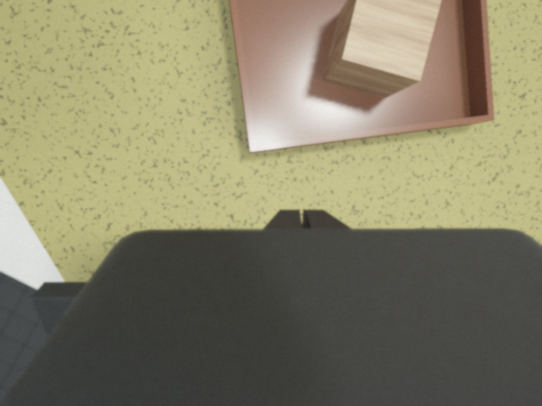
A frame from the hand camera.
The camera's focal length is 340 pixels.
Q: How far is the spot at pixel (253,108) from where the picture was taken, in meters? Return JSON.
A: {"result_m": 0.187}
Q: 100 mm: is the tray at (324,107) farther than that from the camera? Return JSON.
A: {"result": true}
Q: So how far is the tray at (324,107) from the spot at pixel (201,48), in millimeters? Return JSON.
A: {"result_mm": 74}
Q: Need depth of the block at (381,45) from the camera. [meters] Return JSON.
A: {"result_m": 0.153}
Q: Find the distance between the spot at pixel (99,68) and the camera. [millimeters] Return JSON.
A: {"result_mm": 181}
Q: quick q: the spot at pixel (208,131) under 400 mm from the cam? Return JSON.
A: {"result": true}
